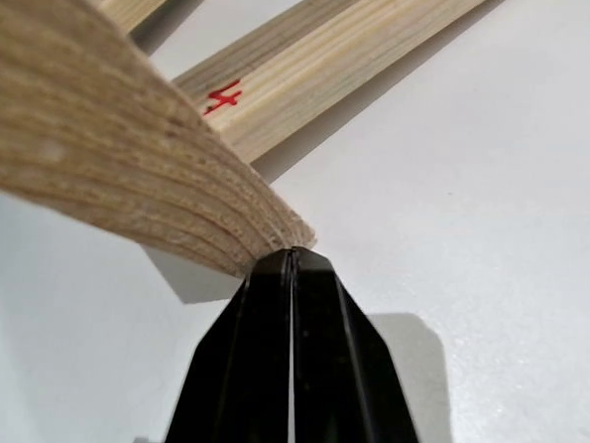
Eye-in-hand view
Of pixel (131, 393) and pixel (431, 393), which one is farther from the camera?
Pixel (131, 393) is further away.
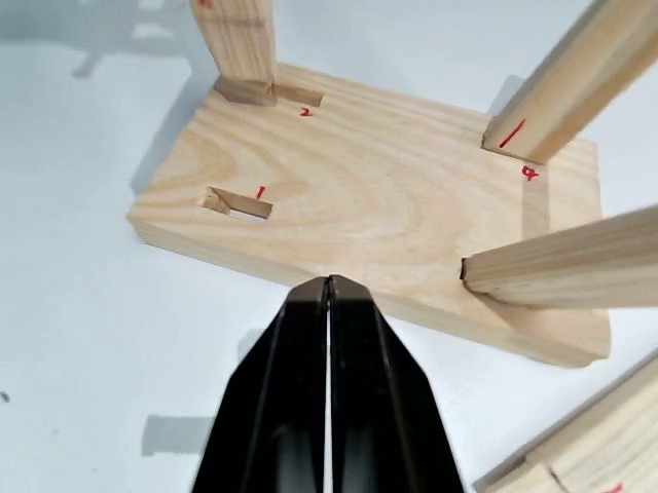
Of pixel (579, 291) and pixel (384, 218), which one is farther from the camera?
Pixel (384, 218) is further away.
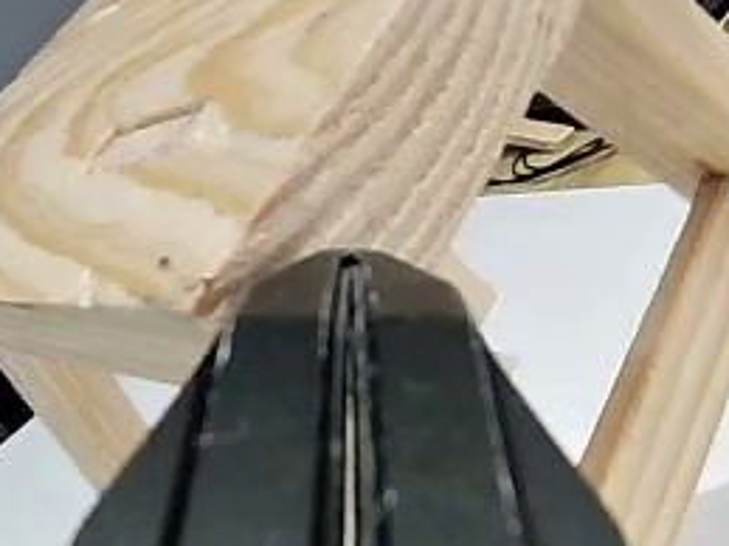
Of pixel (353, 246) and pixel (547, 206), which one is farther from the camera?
Pixel (547, 206) is further away.
